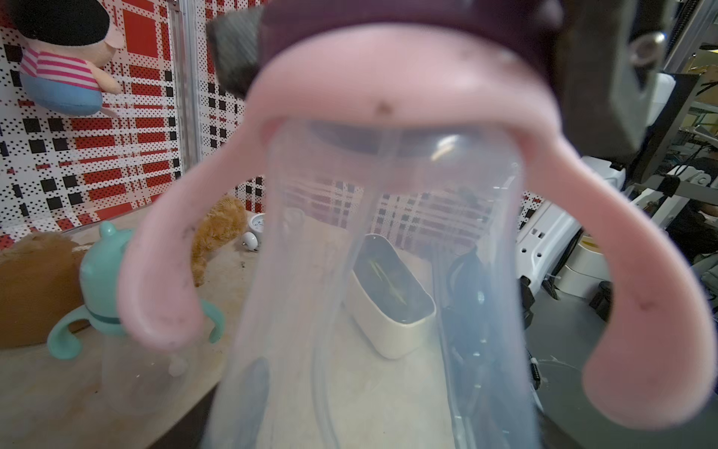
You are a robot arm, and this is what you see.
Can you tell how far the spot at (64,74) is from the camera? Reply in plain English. From the viewpoint of this photo, the spot at (64,74) is 37.8 centimetres away.
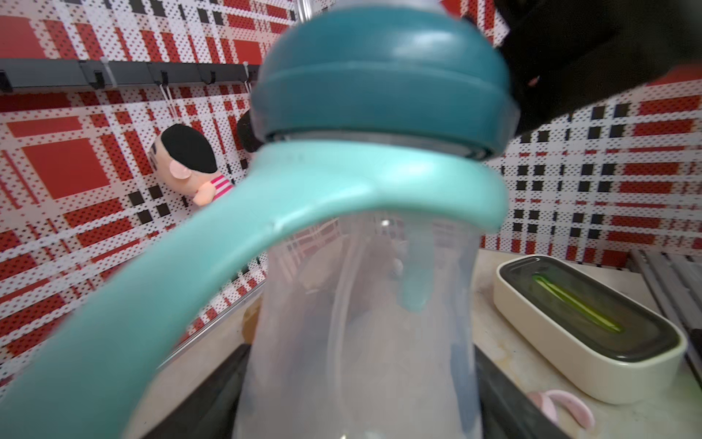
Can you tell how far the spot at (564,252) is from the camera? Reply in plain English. From the viewpoint of this photo, the spot at (564,252) is 58.0 centimetres away.
